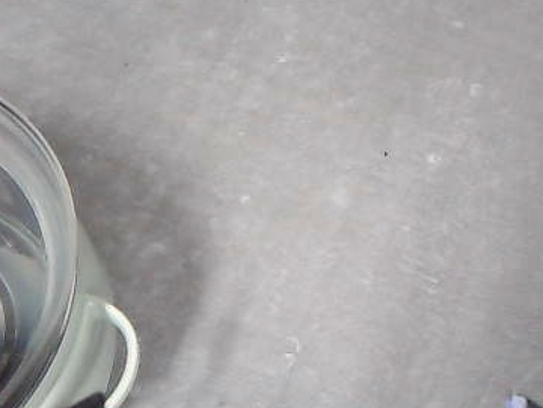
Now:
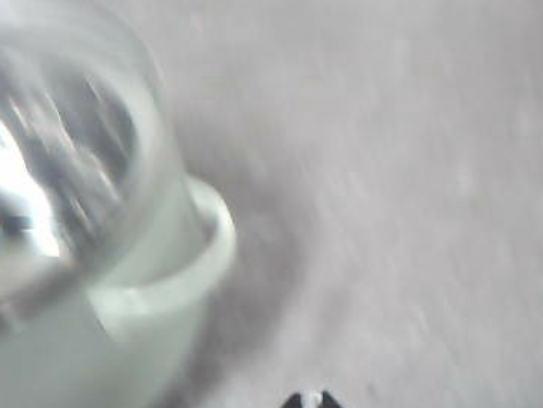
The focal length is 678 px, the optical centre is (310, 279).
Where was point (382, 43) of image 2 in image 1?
[274, 29]
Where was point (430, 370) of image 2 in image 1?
[302, 397]
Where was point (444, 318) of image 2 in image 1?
[316, 347]
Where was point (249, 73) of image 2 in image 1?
[142, 63]
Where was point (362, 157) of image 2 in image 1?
[252, 175]
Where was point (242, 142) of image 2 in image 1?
[138, 153]
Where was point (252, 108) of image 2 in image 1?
[147, 109]
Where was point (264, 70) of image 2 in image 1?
[157, 59]
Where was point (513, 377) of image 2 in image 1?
[366, 401]
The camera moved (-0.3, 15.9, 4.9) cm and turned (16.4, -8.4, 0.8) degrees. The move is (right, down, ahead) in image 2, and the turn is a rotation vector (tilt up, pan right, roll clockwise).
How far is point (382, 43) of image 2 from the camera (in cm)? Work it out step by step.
Same point in image 1: (274, 29)
Lens distortion: small
With the camera's turn undone = (274, 29) rotated by (-16.4, 8.4, -0.8) degrees = (371, 233)
Disparity in y = 233 − 43 = 190 px
Pixels from centre = 233 − 279 = -46 px
Depth = (focal length × move down − pixels from centre × move ahead) ÷ disparity = (678 × 15.9 − (-46) × 4.9) ÷ 190 = (10780.2 − (-225.4)) ÷ 190 = 11005.6 ÷ 190 = 57.9 cm
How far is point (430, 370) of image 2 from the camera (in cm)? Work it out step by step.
Same point in image 1: (302, 397)
Lens distortion: small
With the camera's turn undone = (302, 397) rotated by (-16.4, 8.4, -0.8) degrees = (410, 616)
Disparity in y = 616 − 370 = 246 px
Pixels from centre = 616 − 279 = 337 px
Depth = (focal length × move down − pixels from centre × move ahead) ÷ disparity = (678 × 15.9 − 337 × 4.9) ÷ 246 = (10780.2 − 1651.3) ÷ 246 = 9128.9 ÷ 246 = 37.1 cm
